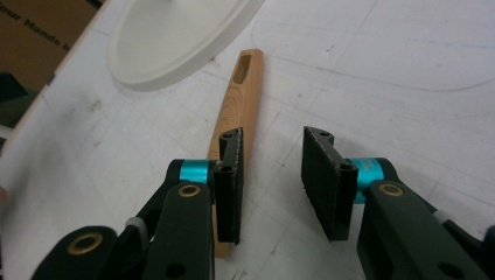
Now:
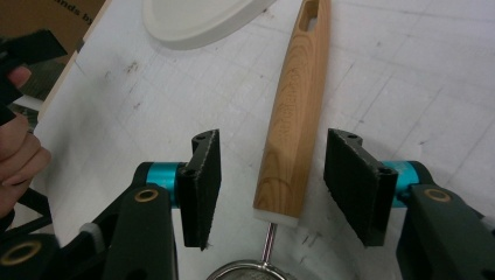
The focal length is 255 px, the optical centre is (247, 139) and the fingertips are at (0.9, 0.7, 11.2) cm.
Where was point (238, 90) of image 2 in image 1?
[186, 132]
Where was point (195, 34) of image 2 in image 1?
[151, 78]
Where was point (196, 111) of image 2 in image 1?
[149, 151]
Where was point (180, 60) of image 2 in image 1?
[138, 101]
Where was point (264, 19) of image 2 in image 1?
[211, 67]
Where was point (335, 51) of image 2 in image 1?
[265, 100]
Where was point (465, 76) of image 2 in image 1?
[361, 127]
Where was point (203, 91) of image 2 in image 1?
[156, 132]
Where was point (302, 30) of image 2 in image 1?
[237, 83]
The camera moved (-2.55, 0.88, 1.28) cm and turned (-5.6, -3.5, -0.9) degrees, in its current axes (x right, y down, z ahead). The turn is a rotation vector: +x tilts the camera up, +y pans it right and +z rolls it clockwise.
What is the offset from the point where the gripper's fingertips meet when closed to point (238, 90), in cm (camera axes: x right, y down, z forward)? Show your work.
Same point in image 1: (186, 132)
Lens distortion: small
Corrected for the turn = (186, 132) rotated by (5.6, 3.5, 0.9) degrees = (202, 106)
Disparity in x = 202 - 238 = -36 px
Pixels from centre = 202 - 247 = -45 px
Depth = (focal length · move right - pixels from centre · move ahead) / disparity = (255 · (-2.55) - (-45) · 1.28) / (-36) = (-650.25 - (-57.6)) / (-36) = -592.65 / (-36) = 16.5 cm
Right of the camera = (x - centre x) · depth / focal length = (238 - 247) · 16.5 / 255 = -0.6 cm
Down from the camera = (y - centre y) · depth / focal length = (90 - 139) · 16.5 / 255 = -3.2 cm
From the fingertips = (right, down, depth) - fingertips = (-0.6, -3.2, 16.5) - (0.9, 0.7, 11.2) = (-1.5, -3.9, 5.3) cm
Between the fingers? no
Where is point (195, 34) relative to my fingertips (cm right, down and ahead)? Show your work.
Same point in image 1: (151, 78)
Lens distortion: small
Corrected for the turn = (151, 78) rotated by (5.6, 3.5, 0.9) degrees = (167, 51)
Disparity in x = 167 - 195 = -28 px
Pixels from centre = 167 - 247 = -80 px
Depth = (focal length · move right - pixels from centre · move ahead) / disparity = (255 · (-2.55) - (-80) · 1.28) / (-28) = (-650.25 - (-102.4)) / (-28) = -547.85 / (-28) = 19.6 cm
Right of the camera = (x - centre x) · depth / focal length = (195 - 247) · 19.6 / 255 = -4.0 cm
Down from the camera = (y - centre y) · depth / focal length = (34 - 139) · 19.6 / 255 = -8.1 cm
From the fingertips = (right, down, depth) - fingertips = (-4.0, -8.1, 19.6) - (0.9, 0.7, 11.2) = (-4.9, -8.8, 8.4) cm
Between the fingers? no
